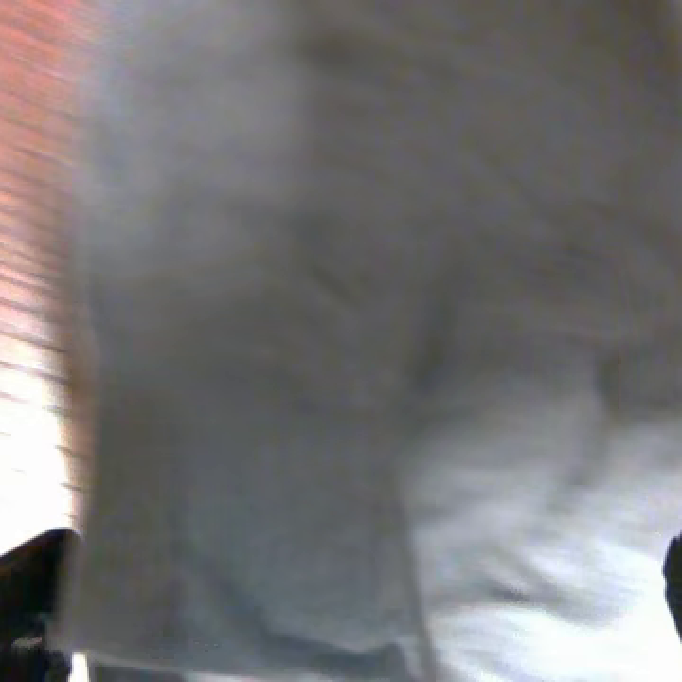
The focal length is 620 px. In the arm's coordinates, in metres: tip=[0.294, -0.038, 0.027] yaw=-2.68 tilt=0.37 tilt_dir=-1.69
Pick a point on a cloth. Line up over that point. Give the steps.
Cloth: at (338, 341)
Spot straight below the gripper: (336, 469)
Offset right in the picture ≈ 0.001 m
Offset up in the picture ≈ 0.029 m
Picture right, in the arm's axes = (cos(yaw), sin(yaw)) = (cos(-2.68), sin(-2.68)) = (-0.895, -0.445)
Picture up, in the arm's axes = (-sin(yaw), cos(yaw)) = (0.445, -0.895)
Move = offset right × picture right + offset up × picture up = 0.001 × (-0.895, -0.445) + 0.029 × (0.445, -0.895) = (0.012, -0.026) m
Target = tip + move = (0.294, -0.038) + (0.012, -0.026) = (0.306, -0.064) m
Distance to move = √(0.012² + (-0.026)²) = 0.029 m
Lined up to begin with (within 0.02 m)? 0.029 ≥ 0.02, so no
